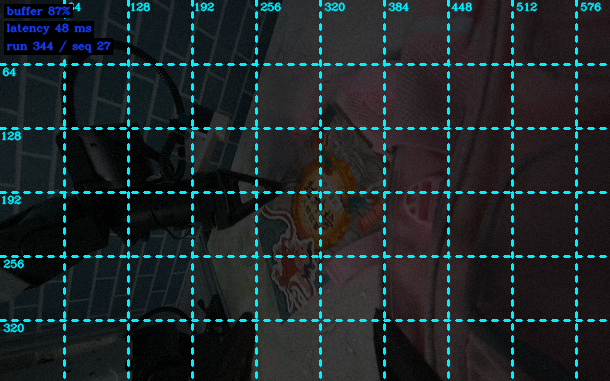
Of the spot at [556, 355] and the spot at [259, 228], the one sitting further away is the spot at [259, 228].
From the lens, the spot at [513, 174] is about 102 millimeters away.
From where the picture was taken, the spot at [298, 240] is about 300 millimeters away.
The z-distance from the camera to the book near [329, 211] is 253 millimeters.
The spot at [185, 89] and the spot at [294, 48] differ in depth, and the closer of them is the spot at [294, 48].
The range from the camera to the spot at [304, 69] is 352 millimeters.
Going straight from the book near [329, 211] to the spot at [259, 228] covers 181 millimeters.
